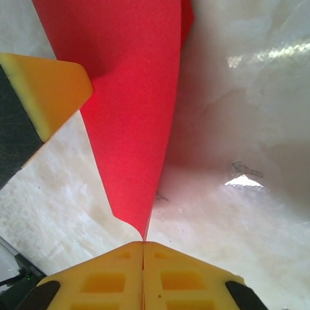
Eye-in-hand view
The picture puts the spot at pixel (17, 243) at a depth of 45 cm.
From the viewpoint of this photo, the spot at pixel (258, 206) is 10 cm away.
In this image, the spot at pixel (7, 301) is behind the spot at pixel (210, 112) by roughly 27 cm.
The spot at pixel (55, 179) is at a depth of 23 cm.
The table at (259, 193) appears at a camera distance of 10 cm.
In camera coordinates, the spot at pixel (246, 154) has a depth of 10 cm.
